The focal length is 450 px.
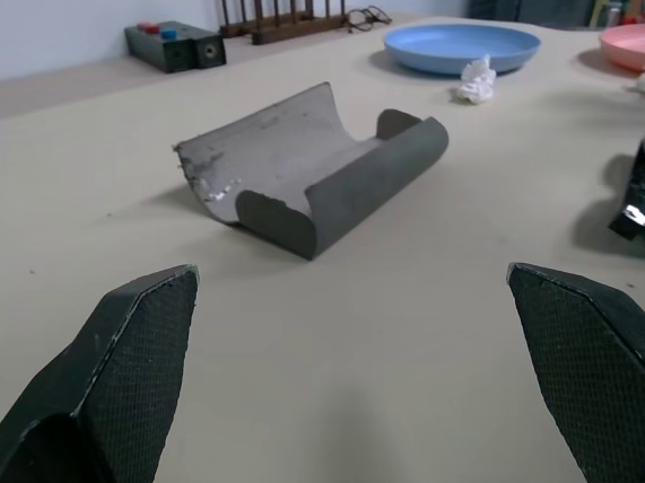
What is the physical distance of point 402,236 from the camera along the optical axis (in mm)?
244

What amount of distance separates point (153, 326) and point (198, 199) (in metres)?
0.207

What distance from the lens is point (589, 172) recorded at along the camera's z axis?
0.299 meters

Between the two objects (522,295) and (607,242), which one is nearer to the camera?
(522,295)

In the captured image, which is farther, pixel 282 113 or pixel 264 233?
pixel 282 113

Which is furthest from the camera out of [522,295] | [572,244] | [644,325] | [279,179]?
[279,179]

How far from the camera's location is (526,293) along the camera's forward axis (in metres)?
0.095

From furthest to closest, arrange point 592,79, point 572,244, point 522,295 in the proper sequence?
point 592,79 > point 572,244 > point 522,295

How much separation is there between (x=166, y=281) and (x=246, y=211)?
0.164 meters

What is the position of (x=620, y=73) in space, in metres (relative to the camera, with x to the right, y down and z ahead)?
(0.333, -0.188, 0.500)

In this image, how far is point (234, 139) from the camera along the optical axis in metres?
0.295

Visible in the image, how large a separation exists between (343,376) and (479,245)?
112mm

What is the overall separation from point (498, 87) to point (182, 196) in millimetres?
357

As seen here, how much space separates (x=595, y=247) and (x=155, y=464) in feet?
0.760

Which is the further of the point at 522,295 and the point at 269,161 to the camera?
the point at 269,161

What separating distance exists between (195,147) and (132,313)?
0.222 metres

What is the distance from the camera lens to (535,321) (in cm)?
9.1

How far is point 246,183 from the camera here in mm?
290

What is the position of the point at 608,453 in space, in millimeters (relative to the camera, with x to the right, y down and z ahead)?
(43, 32, 68)

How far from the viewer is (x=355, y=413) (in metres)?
0.152

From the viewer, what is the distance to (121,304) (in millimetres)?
72

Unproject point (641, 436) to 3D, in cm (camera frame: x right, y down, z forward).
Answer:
(4.4, 2.7, 6.1)

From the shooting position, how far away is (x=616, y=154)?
1.050 feet
